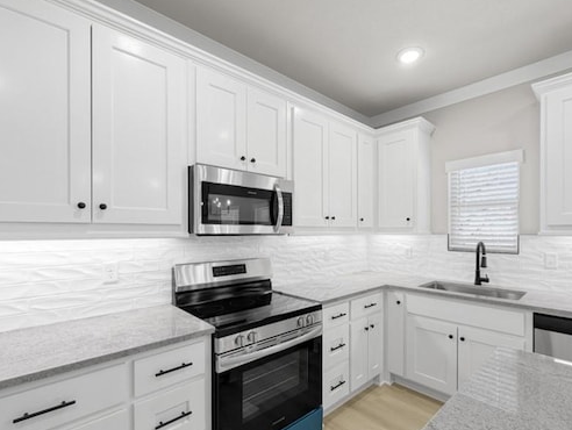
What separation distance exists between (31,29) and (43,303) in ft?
4.20

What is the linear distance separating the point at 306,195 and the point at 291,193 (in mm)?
265

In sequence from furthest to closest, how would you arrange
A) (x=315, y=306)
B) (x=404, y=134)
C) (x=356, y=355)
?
(x=404, y=134)
(x=356, y=355)
(x=315, y=306)

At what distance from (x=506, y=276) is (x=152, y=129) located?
2.95 metres

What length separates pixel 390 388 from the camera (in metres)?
2.67

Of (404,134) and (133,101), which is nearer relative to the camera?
(133,101)

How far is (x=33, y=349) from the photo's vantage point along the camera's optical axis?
4.55 ft

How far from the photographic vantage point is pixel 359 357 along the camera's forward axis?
2523 mm

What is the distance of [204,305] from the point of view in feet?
7.03

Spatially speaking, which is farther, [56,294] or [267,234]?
[267,234]

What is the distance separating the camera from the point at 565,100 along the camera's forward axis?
2.08 metres

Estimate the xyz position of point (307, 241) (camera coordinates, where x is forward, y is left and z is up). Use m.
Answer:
(2.97, -0.23, -0.26)

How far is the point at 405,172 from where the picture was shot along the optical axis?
10.1ft

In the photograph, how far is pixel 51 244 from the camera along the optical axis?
5.78ft

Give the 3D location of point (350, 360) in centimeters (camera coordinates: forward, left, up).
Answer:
(244, -54, -120)

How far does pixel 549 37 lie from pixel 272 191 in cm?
230

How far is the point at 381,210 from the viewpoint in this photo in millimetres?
3244

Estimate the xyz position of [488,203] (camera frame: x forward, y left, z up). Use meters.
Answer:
(2.74, -1.90, 0.10)

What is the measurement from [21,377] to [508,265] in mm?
3222

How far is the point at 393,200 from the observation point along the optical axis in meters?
3.16

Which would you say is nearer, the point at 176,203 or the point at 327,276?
the point at 176,203

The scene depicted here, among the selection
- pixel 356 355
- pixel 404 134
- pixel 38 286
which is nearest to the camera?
pixel 38 286

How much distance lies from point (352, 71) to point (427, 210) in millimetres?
1520
